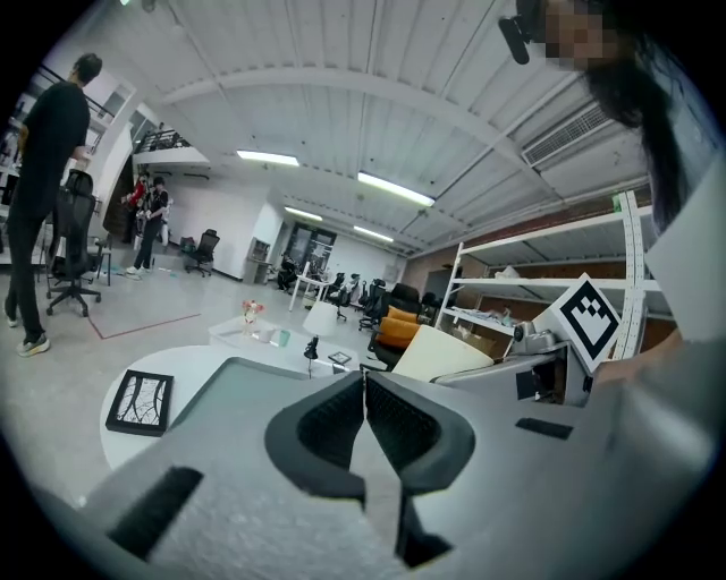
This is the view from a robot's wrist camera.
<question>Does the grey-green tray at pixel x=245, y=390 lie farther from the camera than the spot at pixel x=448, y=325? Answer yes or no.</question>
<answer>No.</answer>
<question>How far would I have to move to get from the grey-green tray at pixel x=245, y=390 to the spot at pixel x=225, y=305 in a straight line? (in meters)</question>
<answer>2.83</answer>
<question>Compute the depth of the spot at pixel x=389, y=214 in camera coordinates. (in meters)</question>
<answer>4.15</answer>
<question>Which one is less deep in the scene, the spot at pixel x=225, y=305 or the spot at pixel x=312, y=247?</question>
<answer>spot at pixel x=225, y=305</answer>
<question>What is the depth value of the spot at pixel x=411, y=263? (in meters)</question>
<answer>5.63</answer>
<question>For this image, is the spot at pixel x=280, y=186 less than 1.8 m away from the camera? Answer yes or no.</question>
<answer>No.</answer>
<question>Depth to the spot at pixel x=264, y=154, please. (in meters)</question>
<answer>2.09</answer>
